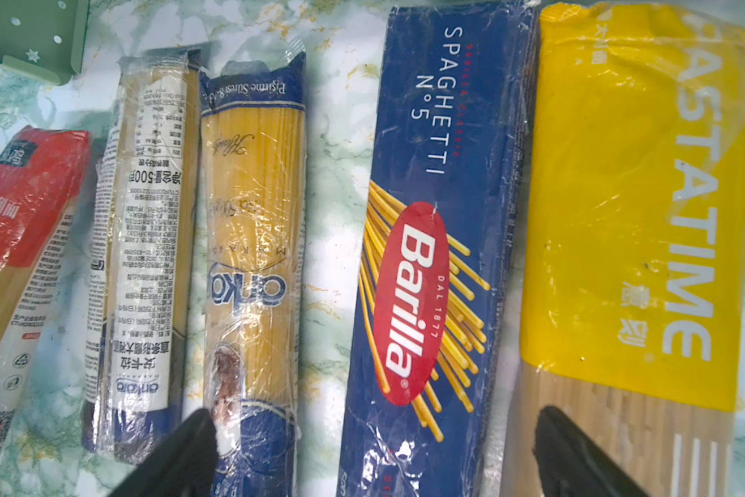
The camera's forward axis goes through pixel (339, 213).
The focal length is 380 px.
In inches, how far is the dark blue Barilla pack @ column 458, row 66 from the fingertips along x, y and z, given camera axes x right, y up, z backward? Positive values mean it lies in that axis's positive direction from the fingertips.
[1.6, 4.5, -3.3]

